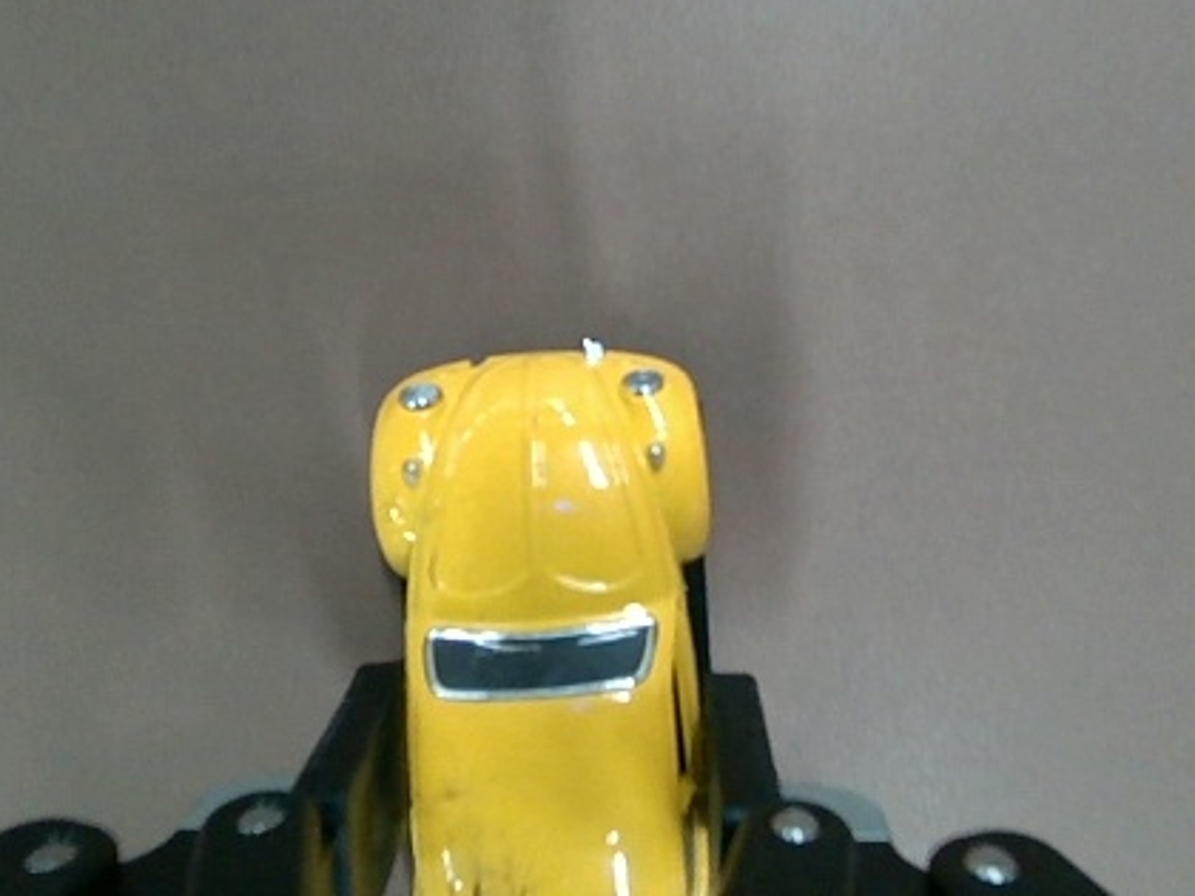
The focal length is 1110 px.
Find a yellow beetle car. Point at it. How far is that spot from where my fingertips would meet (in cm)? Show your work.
Where the fingertips would meet: pixel (563, 732), depth ≈ 16.4 cm
Yellow beetle car: pixel (536, 482), depth ≈ 13.6 cm
Forward = object depth − fingertip depth = 13.6 − 16.4 = -2.8 cm
Right of the fingertips ≈ -0.1 cm
Down from the fingertips ≈ -4.1 cm
Total distance = √(forward² + right² + down²) = √((-2.8)² + (-0.1)² + (-4.1)²) = 5.0 cm
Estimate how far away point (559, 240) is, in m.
0.168
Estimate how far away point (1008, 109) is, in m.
0.169
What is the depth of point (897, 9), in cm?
16.8
